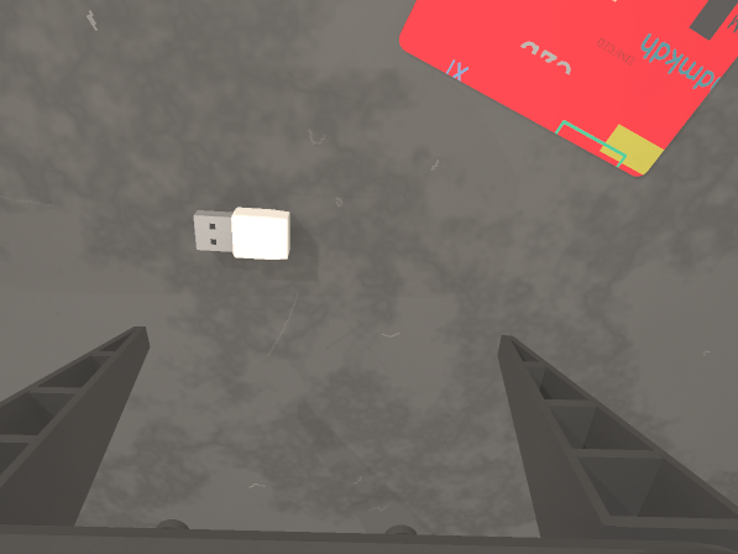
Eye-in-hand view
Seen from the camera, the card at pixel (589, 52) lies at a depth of 6 in.
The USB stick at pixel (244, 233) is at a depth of 6 in.
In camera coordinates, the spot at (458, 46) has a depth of 6 in.
